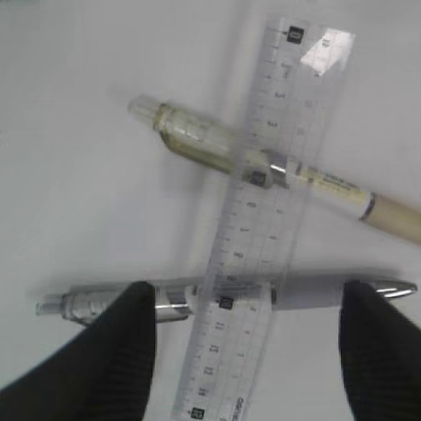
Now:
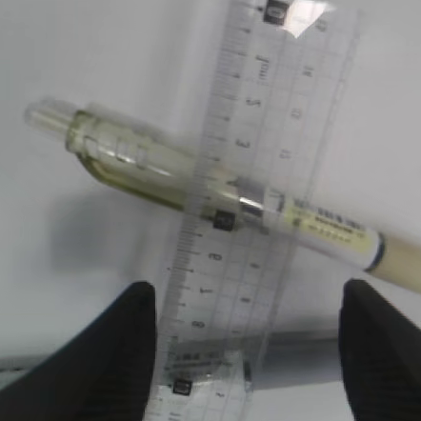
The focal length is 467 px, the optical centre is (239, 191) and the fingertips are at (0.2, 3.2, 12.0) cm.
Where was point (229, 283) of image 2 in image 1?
[261, 224]
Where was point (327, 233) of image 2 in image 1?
[332, 190]
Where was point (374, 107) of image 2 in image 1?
[365, 100]
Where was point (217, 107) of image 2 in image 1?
[255, 98]
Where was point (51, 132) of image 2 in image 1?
[144, 118]
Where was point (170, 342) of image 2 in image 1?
[218, 267]
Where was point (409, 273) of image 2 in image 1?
[392, 221]
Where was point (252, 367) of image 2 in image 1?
[278, 291]
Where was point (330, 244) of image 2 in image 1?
[334, 197]
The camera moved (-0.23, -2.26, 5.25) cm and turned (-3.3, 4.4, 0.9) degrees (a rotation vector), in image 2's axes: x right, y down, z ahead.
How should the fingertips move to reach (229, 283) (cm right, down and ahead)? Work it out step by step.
Same point in image 1: (261, 224)
Lens distortion: small
With the camera's turn undone = (261, 224) rotated by (3.3, -4.4, -0.9) degrees = (225, 197)
Shift in y = 197 - 283 = -86 px
Pixels from centre = 197 - 191 = 6 px
Depth = (focal length · move down - pixels from centre · move ahead) / shift = (467 · (-2.26) - 6 · 5.25) / (-86) = (-1055.42 - 31.5) / (-86) = -1086.92 / (-86) = 12.6 cm
Right of the camera = (x - centre x) · depth / focal length = (229 - 239) · 12.6 / 467 = -0.3 cm
Down from the camera = (y - centre y) · depth / focal length = (283 - 191) · 12.6 / 467 = 2.5 cm
Offset = (right, down, depth) - fingertips = (-0.3, 2.5, 12.6) - (0.2, 3.2, 12.0) = (-0.5, -0.7, 0.6) cm
Between the fingers? maybe
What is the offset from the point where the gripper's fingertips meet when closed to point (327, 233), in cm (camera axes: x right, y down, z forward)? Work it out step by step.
Same point in image 1: (332, 190)
Lens distortion: small
With the camera's turn undone = (332, 190) rotated by (3.3, -4.4, -0.9) degrees = (295, 162)
Shift in y = 162 - 233 = -71 px
Pixels from centre = 162 - 191 = -29 px
Depth = (focal length · move down - pixels from centre · move ahead) / shift = (467 · (-2.26) - (-29) · 5.25) / (-71) = (-1055.42 - (-152.25)) / (-71) = -903.17 / (-71) = 12.7 cm
Right of the camera = (x - centre x) · depth / focal length = (327 - 239) · 12.7 / 467 = 2.4 cm
Down from the camera = (y - centre y) · depth / focal length = (233 - 191) · 12.7 / 467 = 1.1 cm
Offset = (right, down, depth) - fingertips = (2.4, 1.1, 12.7) - (0.2, 3.2, 12.0) = (2.2, -2.1, 0.7) cm
Between the fingers? maybe
